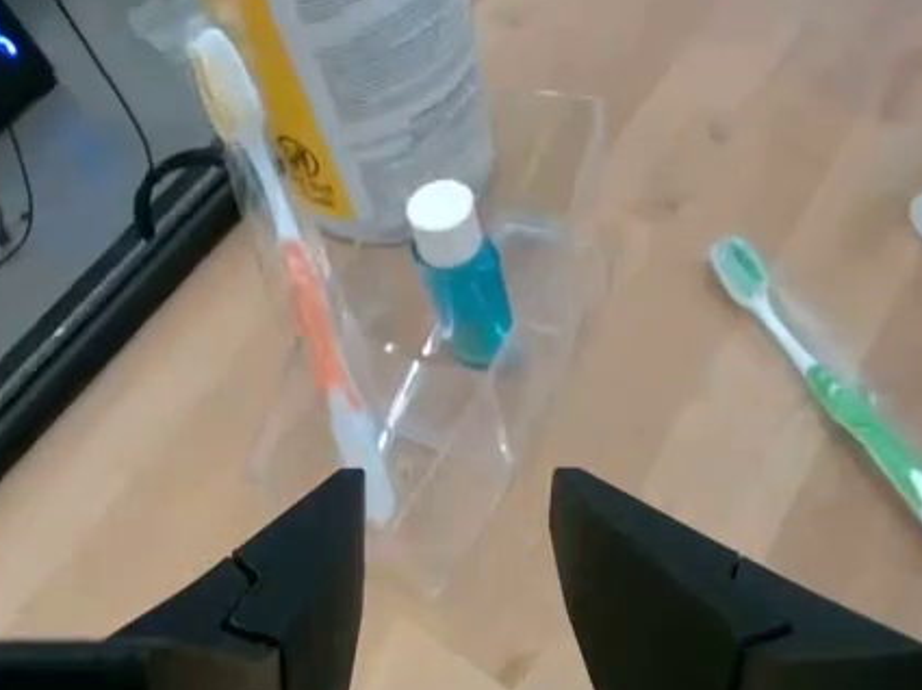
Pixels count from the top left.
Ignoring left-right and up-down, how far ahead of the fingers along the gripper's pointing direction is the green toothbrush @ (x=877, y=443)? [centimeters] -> 12.3 cm
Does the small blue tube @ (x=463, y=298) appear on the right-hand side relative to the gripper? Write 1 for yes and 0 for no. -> 1
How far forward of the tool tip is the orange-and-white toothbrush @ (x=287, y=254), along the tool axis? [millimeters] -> 118 mm
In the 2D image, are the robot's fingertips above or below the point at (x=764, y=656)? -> above
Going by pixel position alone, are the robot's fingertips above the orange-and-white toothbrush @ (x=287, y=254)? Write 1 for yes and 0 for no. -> 0
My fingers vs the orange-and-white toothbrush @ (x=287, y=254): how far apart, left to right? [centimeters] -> 4.2 cm left
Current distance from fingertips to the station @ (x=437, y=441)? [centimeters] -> 18.6 cm
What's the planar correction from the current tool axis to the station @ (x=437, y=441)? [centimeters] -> 0.9 cm right; 7.4 cm down
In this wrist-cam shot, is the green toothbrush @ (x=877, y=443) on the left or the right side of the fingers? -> right
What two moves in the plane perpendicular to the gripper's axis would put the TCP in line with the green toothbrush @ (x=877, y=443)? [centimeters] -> 15.9 cm right; 5.2 cm down
